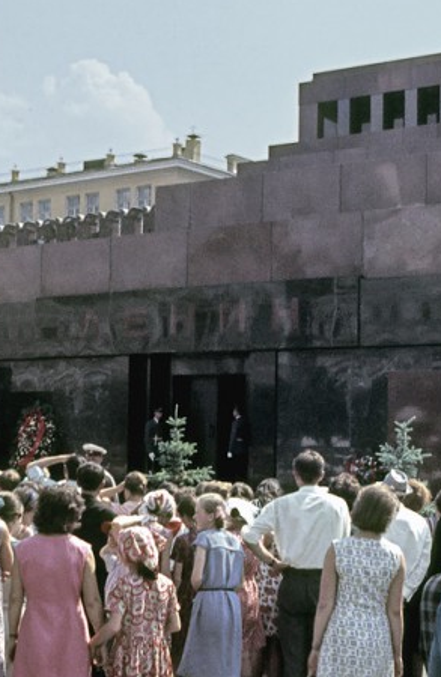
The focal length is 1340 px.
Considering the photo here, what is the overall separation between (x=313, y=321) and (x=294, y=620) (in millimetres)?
12032

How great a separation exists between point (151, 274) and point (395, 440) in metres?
6.11

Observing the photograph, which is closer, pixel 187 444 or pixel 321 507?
pixel 321 507

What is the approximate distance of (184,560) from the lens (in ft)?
31.2

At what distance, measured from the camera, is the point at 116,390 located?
74.0 feet

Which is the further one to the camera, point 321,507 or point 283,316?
point 283,316

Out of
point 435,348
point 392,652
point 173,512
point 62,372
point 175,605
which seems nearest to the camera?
point 392,652

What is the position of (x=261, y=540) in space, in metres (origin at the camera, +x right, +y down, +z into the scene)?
(0.27, 1.35, 8.85)

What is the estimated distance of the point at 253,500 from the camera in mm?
11457

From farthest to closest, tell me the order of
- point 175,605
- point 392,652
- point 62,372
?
1. point 62,372
2. point 175,605
3. point 392,652

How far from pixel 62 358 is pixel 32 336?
2.48ft

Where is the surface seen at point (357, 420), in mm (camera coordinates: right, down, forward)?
(2046, 1221, 19885)

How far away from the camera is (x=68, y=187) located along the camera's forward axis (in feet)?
261

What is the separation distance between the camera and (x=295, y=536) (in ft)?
28.2

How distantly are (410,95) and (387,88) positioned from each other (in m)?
0.59

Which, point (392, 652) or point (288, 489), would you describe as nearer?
point (392, 652)

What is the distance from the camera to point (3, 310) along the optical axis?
24.1m

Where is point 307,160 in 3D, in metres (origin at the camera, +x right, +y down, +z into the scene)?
(1.55, -3.12, 23.93)

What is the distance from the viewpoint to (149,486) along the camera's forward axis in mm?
19339

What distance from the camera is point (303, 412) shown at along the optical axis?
66.9ft

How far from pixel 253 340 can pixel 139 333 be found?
233 centimetres

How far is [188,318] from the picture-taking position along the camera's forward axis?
72.0 ft

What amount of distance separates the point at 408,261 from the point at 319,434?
9.61ft
